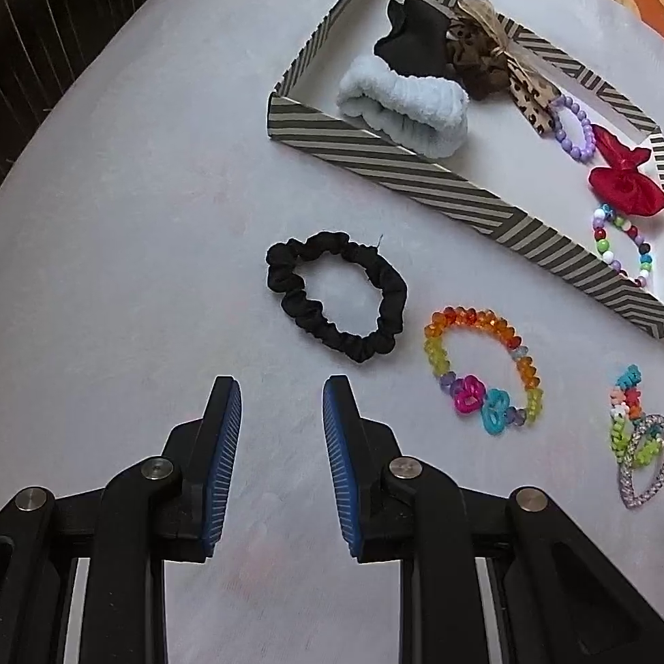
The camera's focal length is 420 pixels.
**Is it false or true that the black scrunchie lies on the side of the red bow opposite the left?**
false

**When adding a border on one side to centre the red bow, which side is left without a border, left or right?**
left

